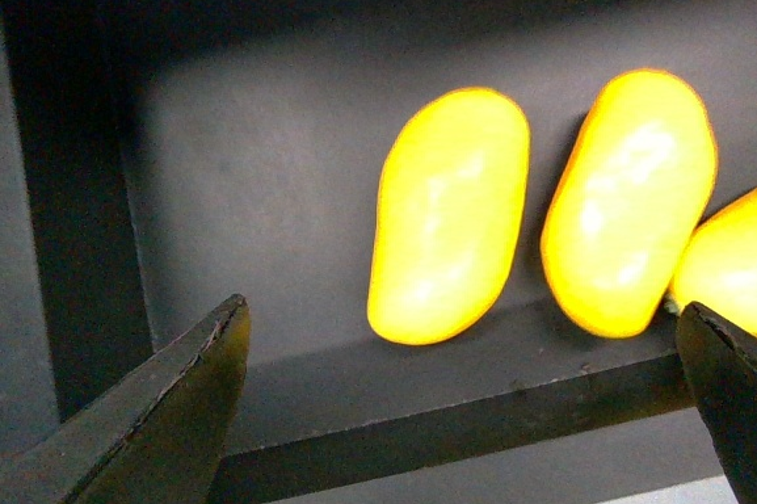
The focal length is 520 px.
Q: The tray lip: lateral and vertical shift needed to align the TCP? Measure in mm. Leave out the unit. Use signs: + is right and down.
A: [+32, +93]
Q: would 100 millimetres of forward travel leave the gripper short of the mango
(yes/no)
A: No.
Q: If the end effector travels 40 millimetres straight along where it's pointed, does it stop short of the tray lip? (yes/no)
A: Yes.
